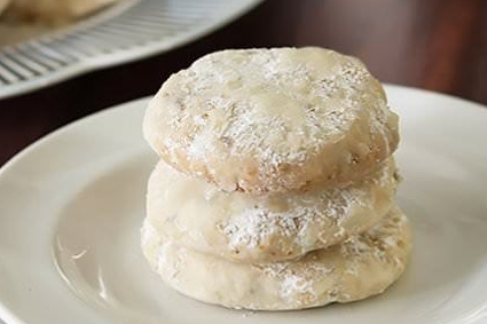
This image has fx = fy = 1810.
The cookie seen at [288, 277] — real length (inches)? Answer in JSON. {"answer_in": 2.2}
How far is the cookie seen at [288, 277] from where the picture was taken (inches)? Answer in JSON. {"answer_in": 16.5}
